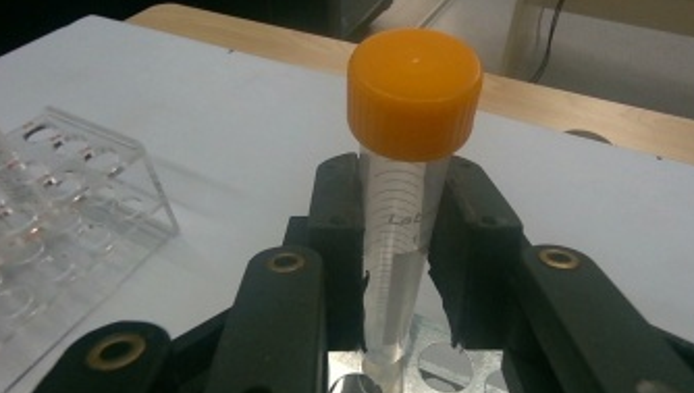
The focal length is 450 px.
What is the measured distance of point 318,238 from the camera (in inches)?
3.03

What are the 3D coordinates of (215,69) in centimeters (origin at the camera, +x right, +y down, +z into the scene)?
(-12.7, -12.2, 44.1)

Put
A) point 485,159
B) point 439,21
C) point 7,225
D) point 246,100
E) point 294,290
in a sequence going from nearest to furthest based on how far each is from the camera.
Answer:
point 294,290 → point 7,225 → point 485,159 → point 246,100 → point 439,21

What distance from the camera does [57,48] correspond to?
0.477 m

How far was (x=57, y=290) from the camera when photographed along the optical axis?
0.235 metres

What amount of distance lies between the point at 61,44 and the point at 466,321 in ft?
1.794

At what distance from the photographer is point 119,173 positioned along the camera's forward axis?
24.5 cm

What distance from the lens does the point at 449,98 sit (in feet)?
0.185

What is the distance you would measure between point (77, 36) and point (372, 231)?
1.764 ft

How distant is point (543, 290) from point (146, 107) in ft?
1.317

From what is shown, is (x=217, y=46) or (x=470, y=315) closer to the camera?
(x=470, y=315)

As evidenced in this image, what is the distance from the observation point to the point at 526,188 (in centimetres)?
31.8

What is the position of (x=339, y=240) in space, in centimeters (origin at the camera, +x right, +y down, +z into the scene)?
(-0.1, 0.7, 7.7)

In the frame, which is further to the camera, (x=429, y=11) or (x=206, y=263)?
(x=429, y=11)

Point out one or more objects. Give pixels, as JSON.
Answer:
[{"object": "orange-capped clear tube", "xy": [402, 221]}, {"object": "clear rack", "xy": [38, 229]}]

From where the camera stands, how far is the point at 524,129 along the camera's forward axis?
36.5 centimetres

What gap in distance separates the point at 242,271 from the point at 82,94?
264mm

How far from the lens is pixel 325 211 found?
0.264ft
